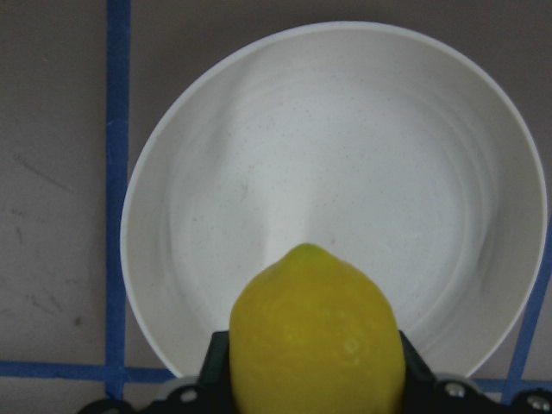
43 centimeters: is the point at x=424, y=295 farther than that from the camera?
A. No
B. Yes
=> A
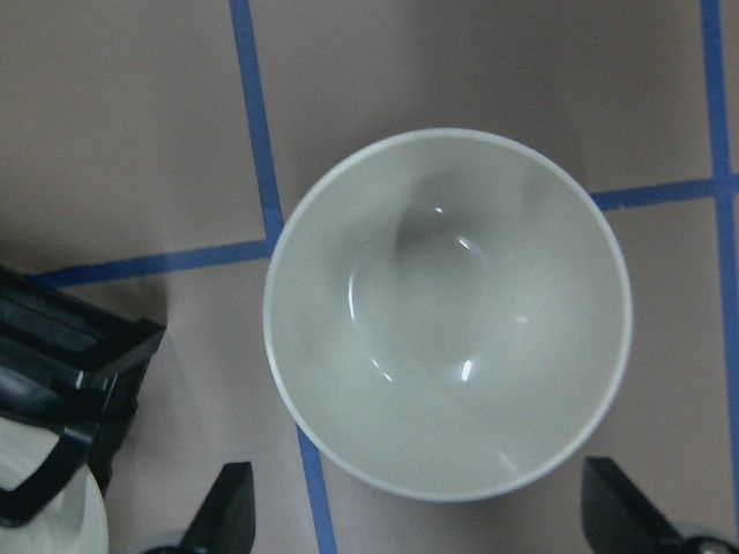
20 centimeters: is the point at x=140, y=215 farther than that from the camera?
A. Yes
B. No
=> A
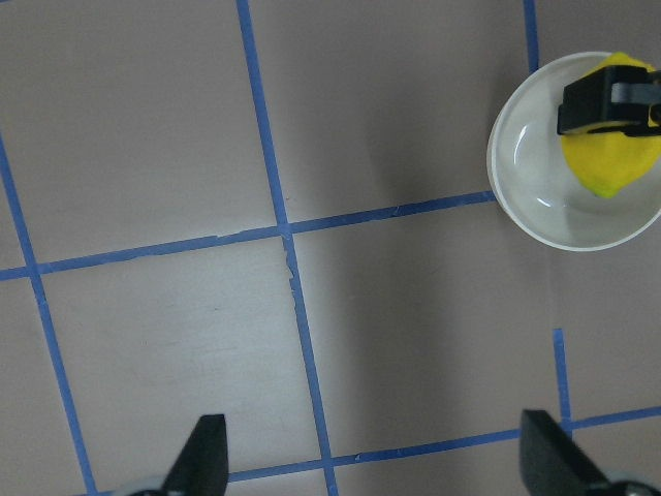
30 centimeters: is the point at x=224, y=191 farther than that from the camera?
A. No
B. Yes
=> B
